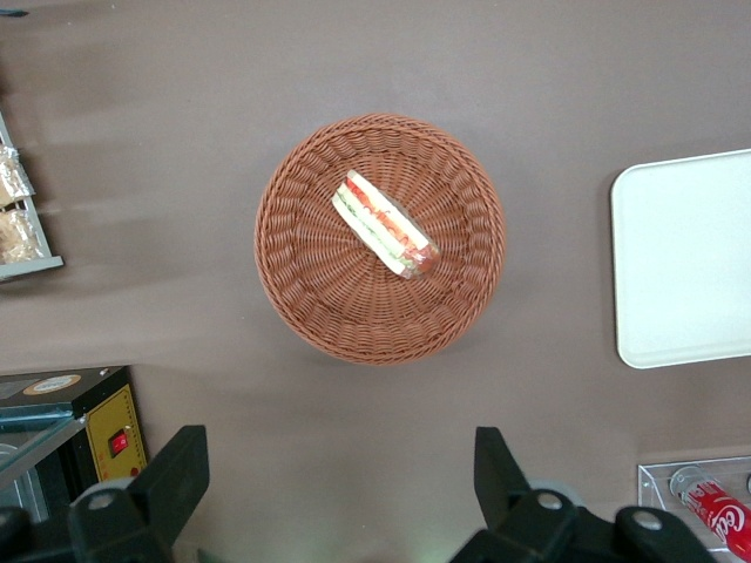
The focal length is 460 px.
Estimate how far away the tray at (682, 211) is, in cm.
60.2
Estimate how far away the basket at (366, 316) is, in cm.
53.5
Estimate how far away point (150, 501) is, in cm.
11.2
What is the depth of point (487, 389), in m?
0.620
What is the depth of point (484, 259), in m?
0.543
